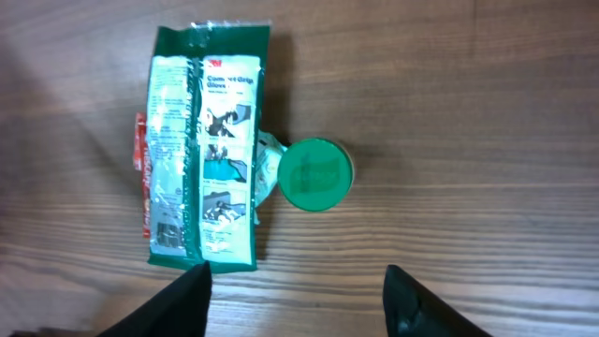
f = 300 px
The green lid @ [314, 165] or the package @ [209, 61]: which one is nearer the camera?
Looking at the green lid @ [314, 165] and the package @ [209, 61], what sits nearer the lens is the green lid.
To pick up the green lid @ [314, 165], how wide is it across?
The green lid @ [314, 165] has a width of 0.06 meters.
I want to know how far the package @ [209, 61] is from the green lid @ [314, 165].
The segment joining the package @ [209, 61] and the green lid @ [314, 165] has a length of 0.16 meters.
